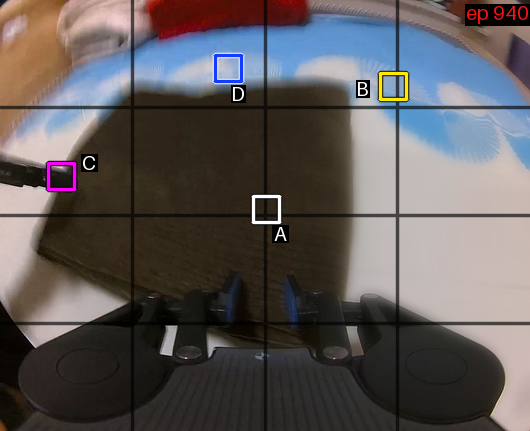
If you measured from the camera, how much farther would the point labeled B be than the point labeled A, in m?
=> Roughly 0.193 m.
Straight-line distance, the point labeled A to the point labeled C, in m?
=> Roughly 0.221 m.
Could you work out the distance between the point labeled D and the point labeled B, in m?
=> Roughly 0.337 m.
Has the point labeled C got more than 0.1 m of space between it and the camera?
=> Yes.
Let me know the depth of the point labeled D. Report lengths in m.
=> Roughly 0.446 m.
